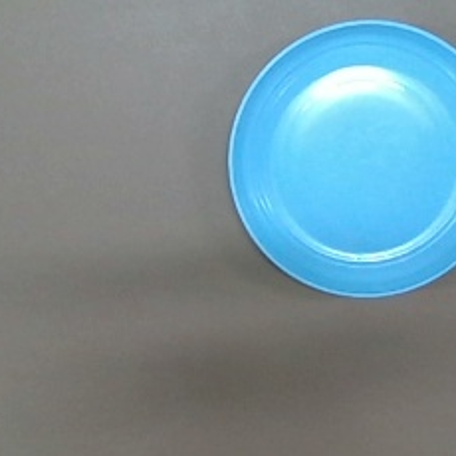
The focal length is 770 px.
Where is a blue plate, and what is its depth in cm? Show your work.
Location: (369, 147)
Opposite edges: (368, 20), (368, 296)
Size in pixels = 296 - 20 = 276 px
True size ≈ 19.6 cm
Depth = focal length · true size / size in pixels = 770 · 19.6 / 276 = 54.7 cm
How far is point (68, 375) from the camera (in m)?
0.598
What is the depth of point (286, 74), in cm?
54.7
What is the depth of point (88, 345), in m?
0.594
